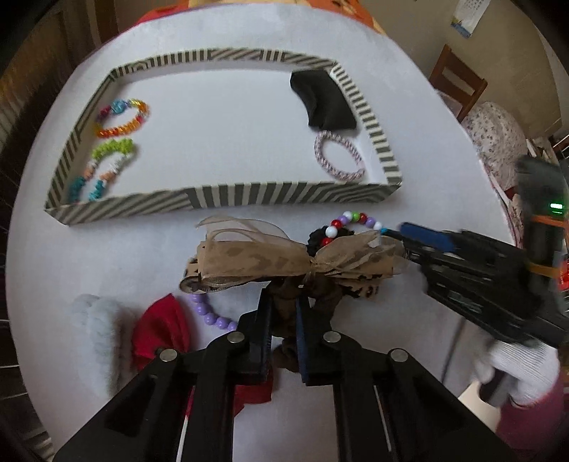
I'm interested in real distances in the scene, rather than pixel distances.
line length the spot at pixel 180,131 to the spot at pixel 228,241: 162 millimeters
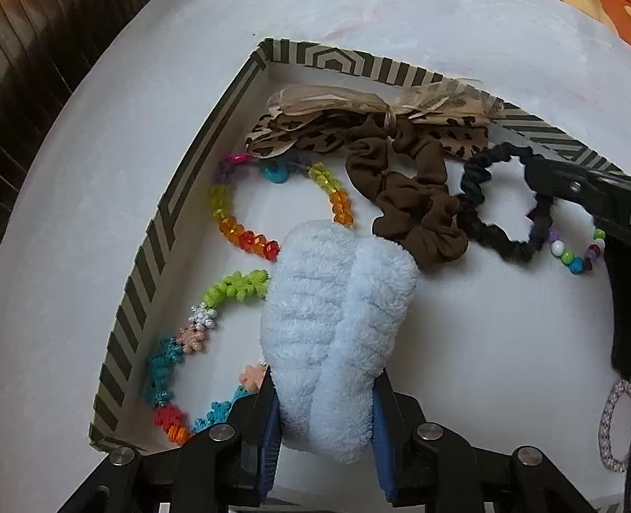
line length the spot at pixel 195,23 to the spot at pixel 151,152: 144 millimeters
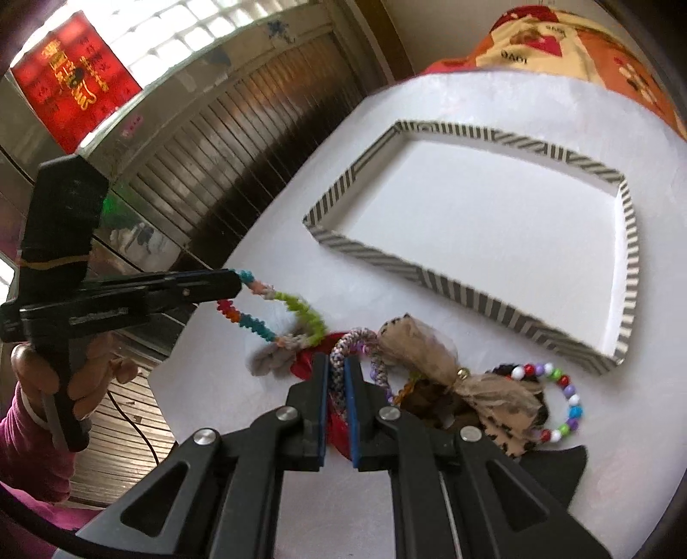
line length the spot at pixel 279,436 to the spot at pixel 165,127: 469 millimeters
